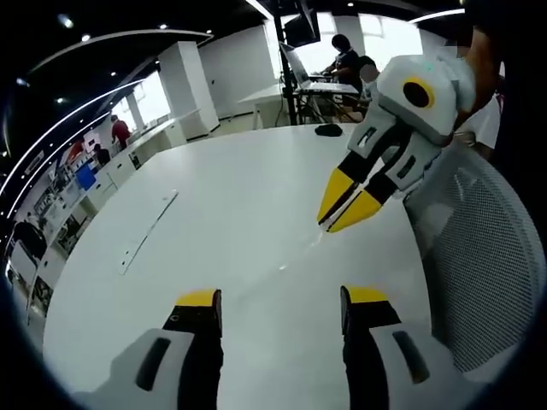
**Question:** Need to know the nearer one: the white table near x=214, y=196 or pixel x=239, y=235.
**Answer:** pixel x=239, y=235

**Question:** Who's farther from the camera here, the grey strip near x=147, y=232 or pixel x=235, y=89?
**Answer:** pixel x=235, y=89

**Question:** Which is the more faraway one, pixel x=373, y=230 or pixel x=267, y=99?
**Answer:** pixel x=267, y=99

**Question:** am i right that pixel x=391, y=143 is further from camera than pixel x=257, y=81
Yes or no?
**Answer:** no

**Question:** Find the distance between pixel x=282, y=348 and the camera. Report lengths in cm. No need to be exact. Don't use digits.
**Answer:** seventeen centimetres

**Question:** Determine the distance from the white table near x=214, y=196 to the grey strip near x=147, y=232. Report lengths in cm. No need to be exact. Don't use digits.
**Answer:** twenty-one centimetres

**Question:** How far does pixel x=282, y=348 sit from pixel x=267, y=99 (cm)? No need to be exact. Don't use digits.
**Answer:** two hundred thirty-three centimetres

